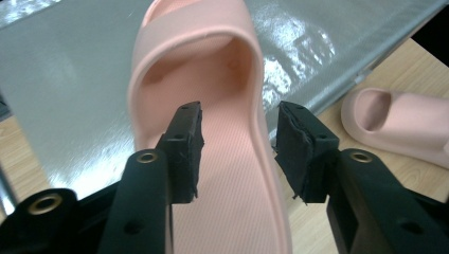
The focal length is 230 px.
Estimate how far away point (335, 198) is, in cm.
7.7
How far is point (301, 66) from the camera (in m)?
0.21
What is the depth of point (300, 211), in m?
0.34
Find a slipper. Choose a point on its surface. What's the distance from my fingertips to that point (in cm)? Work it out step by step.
Where the fingertips would meet: at (245, 140), depth ~ 11.2 cm
Slipper: at (396, 121), depth ~ 33.4 cm
Forward = object depth - fingertip depth = 33.4 - 11.2 = 22.2 cm
Right of the fingertips ~ 24.4 cm
Down from the fingertips ~ -1.5 cm
Straight-line distance = sqrt(forward**2 + right**2 + down**2) = sqrt(22.2**2 + 24.4**2 + (-1.5)**2) = 33.0 cm
